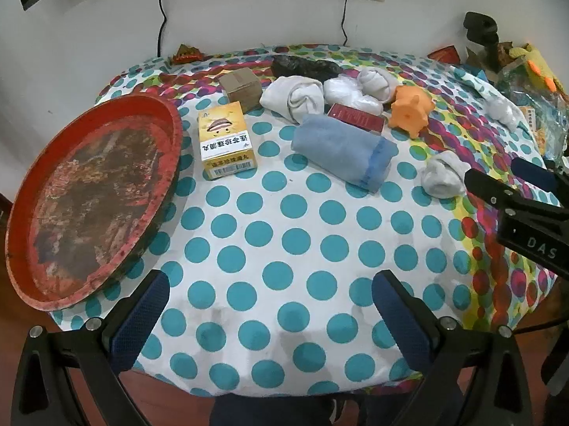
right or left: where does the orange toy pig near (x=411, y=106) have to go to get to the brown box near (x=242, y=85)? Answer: Left.
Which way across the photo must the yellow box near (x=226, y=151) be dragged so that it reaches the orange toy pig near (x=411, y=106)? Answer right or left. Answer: Right.
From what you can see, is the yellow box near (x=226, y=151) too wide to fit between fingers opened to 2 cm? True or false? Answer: True.
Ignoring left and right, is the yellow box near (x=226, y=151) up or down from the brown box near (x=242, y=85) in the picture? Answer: Down.
